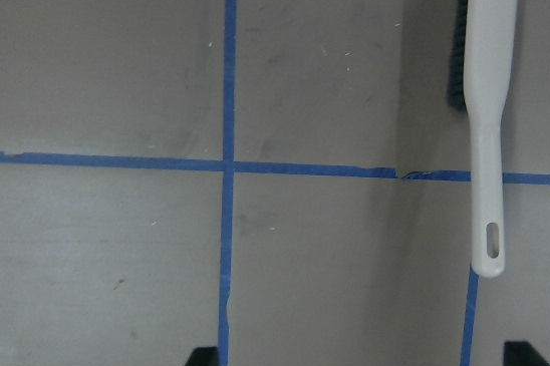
The real-world length of the brush handle seen at (x=487, y=211) comes to approximately 120 mm.
To grasp the brush handle seen at (x=487, y=211), the gripper must open about 23 mm.
The distance between the camera and the brush handle seen at (x=487, y=211) comes out to 360 mm.
